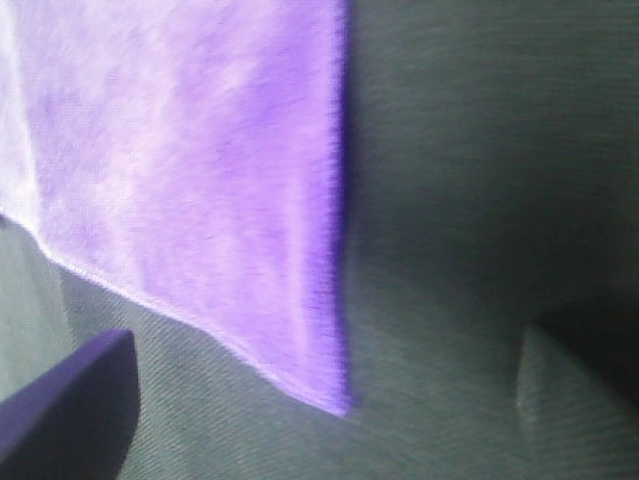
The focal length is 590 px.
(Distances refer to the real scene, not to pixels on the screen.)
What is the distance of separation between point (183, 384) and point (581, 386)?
0.420 feet

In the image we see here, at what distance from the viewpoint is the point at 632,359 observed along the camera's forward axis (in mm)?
98

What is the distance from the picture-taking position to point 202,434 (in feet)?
0.64

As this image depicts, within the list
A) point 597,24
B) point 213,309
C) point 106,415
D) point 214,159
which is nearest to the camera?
point 597,24

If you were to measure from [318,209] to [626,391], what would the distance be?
0.07m

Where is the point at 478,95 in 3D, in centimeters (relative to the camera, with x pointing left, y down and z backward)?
(-2.6, -2.4, -9.6)

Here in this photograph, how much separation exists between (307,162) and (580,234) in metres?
0.06

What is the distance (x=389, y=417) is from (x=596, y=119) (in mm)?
81

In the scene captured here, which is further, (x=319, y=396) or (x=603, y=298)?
(x=319, y=396)

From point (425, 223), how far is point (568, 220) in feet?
0.09

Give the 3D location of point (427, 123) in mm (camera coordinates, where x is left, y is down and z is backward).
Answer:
(-19, -21, -104)

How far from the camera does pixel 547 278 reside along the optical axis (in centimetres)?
10.1

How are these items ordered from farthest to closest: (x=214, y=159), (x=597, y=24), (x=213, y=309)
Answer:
1. (x=213, y=309)
2. (x=214, y=159)
3. (x=597, y=24)

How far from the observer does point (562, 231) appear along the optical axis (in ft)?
0.32

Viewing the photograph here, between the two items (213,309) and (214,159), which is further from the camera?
(213,309)

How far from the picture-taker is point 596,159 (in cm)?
8.9

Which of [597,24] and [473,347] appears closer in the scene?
[597,24]

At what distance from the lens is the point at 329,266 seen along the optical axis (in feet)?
0.43

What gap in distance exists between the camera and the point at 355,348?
0.449ft

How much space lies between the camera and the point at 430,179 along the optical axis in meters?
0.11

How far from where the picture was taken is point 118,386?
110 mm

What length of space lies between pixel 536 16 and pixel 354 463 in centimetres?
11.3

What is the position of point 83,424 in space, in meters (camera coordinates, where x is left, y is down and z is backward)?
(0.037, 0.029, -0.097)
